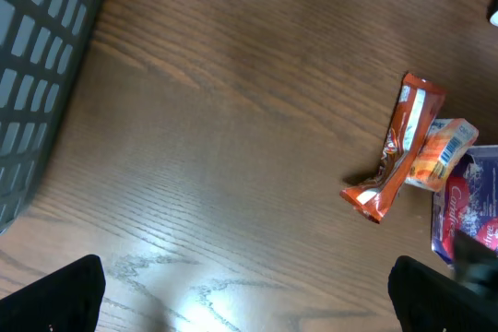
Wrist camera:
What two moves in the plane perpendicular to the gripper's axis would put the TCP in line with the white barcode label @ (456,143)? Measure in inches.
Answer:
8.3 in to the right; 1.5 in down
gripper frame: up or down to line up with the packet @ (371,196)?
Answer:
down
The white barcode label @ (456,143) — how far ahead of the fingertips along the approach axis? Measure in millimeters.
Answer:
206 mm
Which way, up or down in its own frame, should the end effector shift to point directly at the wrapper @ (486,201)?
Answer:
down
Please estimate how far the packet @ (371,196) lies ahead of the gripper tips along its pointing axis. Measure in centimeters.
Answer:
19.7 cm
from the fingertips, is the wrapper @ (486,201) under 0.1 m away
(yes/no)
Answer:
no
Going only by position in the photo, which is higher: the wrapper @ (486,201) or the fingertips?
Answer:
the wrapper @ (486,201)
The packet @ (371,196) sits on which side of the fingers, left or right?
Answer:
right
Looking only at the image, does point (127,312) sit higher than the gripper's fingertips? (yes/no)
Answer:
no
